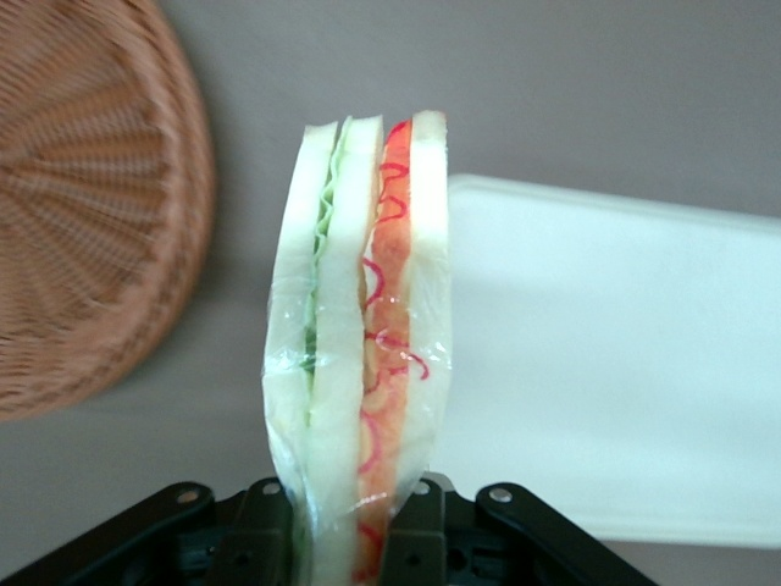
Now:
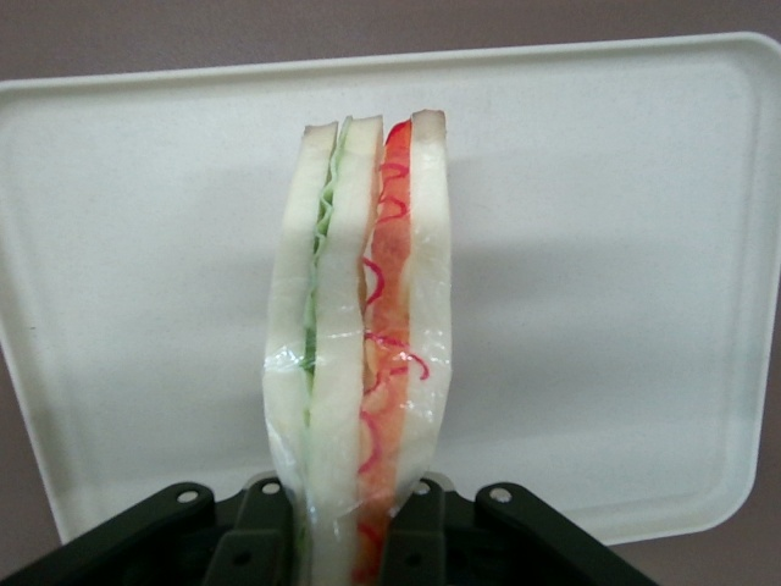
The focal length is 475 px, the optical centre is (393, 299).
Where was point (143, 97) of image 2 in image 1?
[531, 196]
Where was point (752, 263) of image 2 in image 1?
out of view
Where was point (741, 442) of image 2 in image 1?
out of view
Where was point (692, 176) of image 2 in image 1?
out of view
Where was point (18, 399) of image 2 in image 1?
hidden
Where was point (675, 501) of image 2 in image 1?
[762, 525]
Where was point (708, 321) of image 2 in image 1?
out of view
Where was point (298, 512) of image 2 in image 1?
on the gripper
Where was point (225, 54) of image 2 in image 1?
[586, 182]
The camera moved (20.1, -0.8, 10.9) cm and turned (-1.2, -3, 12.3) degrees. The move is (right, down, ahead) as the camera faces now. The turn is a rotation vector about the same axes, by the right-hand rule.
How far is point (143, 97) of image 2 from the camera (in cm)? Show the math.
Same point in image 1: (531, 196)
Lens distortion: small
Without the rotation = (531, 196) rotated by (1.2, 3, -12.3) degrees = (532, 154)
Shift in x = 532 - 143 = 389 px
Pixels from centre = 532 - 393 = 139 px
Depth = (focal length * move right - pixels from centre * move ahead) / shift = (475 * 20.1 - 139 * 10.9) / 389 = (9547.5 - 1515.1) / 389 = 8032.4 / 389 = 20.6 cm
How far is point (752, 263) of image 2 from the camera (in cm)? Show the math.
Same point in image 1: out of view, so can't triangulate
Depth by eye ≈ 24.4 cm
